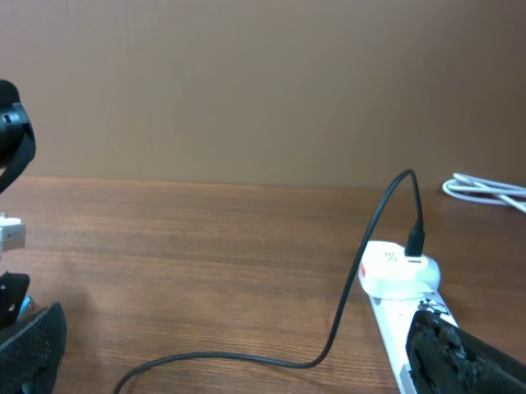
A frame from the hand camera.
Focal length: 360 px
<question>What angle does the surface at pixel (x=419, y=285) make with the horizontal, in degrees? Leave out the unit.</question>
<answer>77</answer>
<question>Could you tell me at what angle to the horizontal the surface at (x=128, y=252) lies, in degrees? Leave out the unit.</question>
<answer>0</answer>
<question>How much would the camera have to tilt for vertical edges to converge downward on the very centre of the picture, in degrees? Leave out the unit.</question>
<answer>64</answer>
